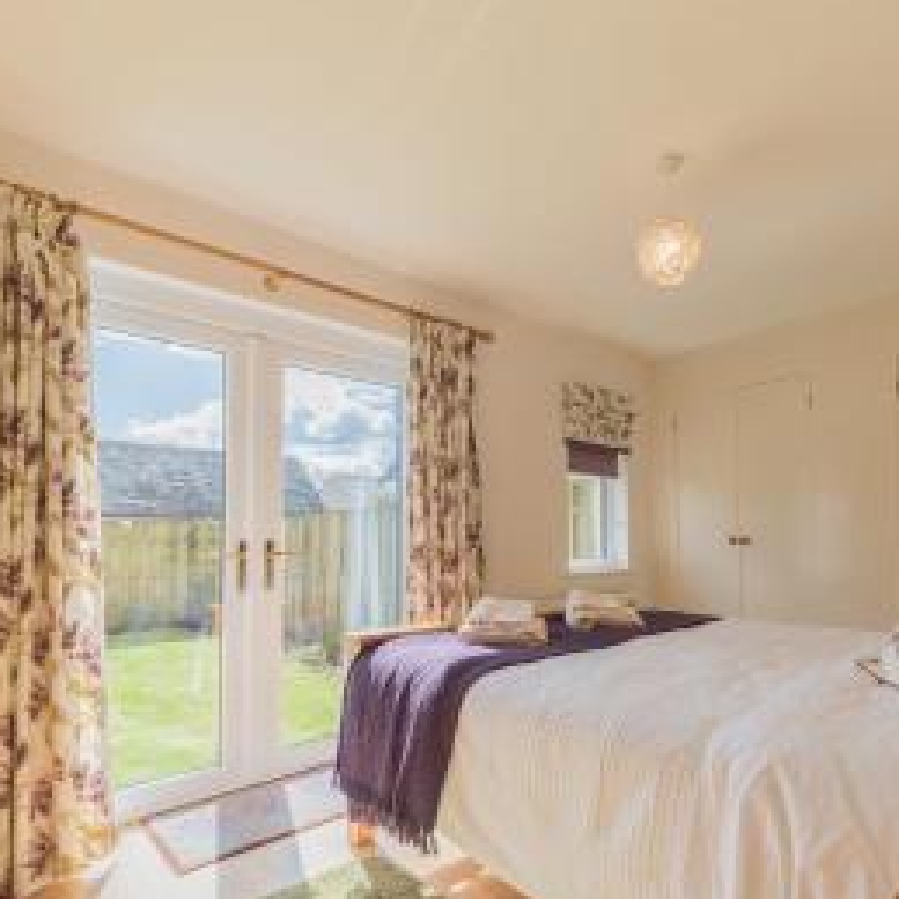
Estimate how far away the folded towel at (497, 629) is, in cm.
235.0
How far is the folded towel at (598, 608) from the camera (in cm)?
279.9
